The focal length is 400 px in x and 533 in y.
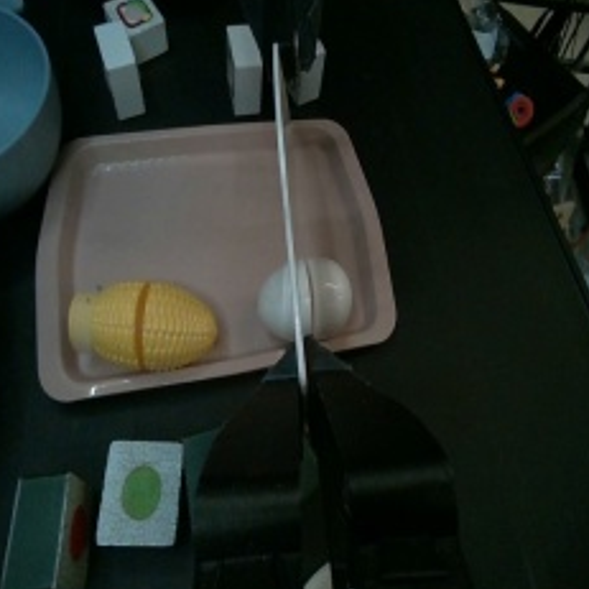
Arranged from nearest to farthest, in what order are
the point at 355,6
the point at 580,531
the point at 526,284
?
the point at 580,531
the point at 526,284
the point at 355,6

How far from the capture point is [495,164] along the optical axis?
1.024ft

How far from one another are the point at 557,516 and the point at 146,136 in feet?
0.974

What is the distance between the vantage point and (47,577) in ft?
0.475

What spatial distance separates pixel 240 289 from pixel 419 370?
0.368ft

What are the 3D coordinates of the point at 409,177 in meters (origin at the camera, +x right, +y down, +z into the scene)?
(0.084, -0.064, 0.293)

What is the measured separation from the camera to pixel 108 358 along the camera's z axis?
18.5cm

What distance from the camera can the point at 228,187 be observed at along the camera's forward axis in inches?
10.27

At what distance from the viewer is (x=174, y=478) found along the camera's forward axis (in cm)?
16.4

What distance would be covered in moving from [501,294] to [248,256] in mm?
169

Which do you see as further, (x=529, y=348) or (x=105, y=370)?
(x=529, y=348)

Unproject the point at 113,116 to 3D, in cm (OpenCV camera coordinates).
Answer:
(-12.2, -9.1, 27.0)

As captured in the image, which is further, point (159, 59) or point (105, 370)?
point (159, 59)

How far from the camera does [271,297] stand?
8.29 inches

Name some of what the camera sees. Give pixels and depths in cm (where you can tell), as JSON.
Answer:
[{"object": "white smooth egg", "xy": [307, 299]}, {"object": "shallow pink rectangular tray", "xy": [182, 215], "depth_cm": 24.7}, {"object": "long thin-bladed knife", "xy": [284, 182]}]

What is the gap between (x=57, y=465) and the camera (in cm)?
18.8

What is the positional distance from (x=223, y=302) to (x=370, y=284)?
9.0 centimetres

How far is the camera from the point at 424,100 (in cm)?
32.6
